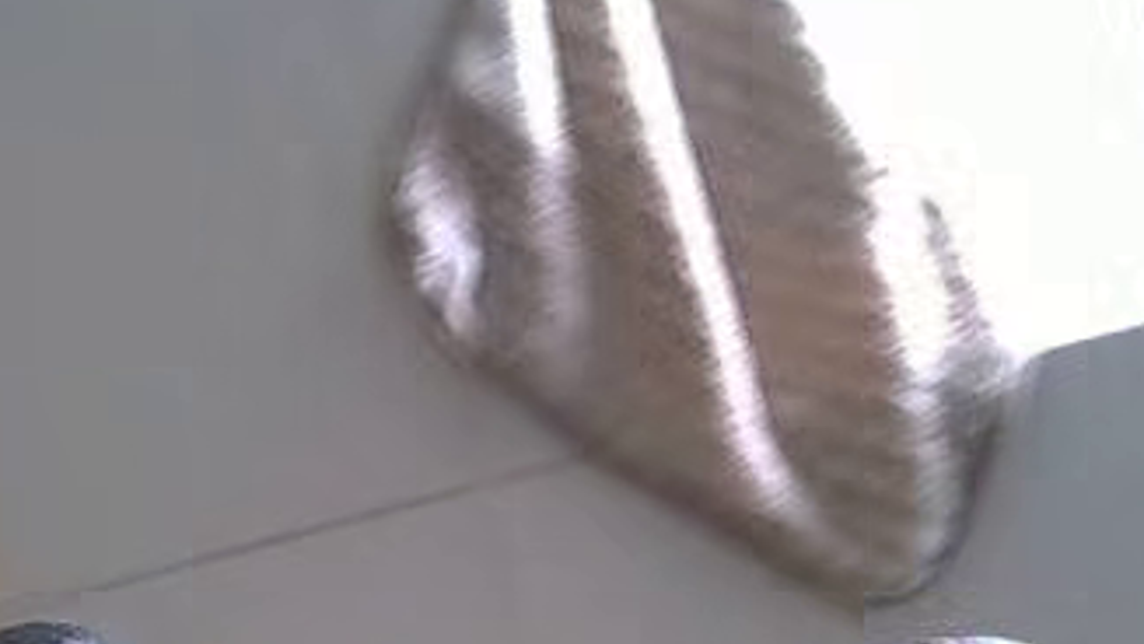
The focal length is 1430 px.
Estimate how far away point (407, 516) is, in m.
0.460
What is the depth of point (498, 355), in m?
0.443
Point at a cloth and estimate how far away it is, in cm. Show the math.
Position in the image: (645, 218)
Edge pixels: (438, 327), (825, 76)
Apparent size = √((825 − 438)² + (327 − 76)²) = 461 px
Real size ≈ 14.0 cm
Distance = focal length × real size / apparent size = 1430 × 14.0 / 461 = 43.4 cm
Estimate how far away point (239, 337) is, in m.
0.458
